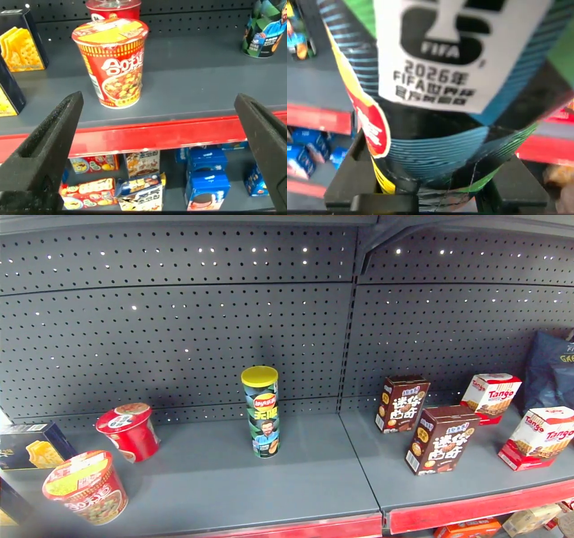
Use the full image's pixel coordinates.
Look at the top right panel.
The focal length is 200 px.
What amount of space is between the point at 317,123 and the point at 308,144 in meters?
0.298

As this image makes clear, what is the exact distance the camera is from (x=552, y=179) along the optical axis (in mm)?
667

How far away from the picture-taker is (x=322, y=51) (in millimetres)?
529

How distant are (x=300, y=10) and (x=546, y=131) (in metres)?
0.592

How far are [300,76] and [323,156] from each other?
1.108 ft

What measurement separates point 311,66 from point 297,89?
94mm

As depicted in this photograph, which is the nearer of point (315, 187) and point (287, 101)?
point (287, 101)

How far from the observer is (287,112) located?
0.379m

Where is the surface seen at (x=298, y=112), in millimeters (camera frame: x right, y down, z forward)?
(-274, 9, 378)

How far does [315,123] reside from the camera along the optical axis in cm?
38.5

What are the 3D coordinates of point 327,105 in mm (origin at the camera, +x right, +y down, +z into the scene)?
(-214, -4, 388)

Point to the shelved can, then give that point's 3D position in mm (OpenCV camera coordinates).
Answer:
(292, 30), at (-335, -188, 440)

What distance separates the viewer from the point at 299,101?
387mm

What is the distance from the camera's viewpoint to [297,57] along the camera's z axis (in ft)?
1.572

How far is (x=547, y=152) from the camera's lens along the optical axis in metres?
0.360

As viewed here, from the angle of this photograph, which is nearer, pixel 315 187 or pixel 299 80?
pixel 299 80

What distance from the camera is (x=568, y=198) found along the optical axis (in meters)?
0.340
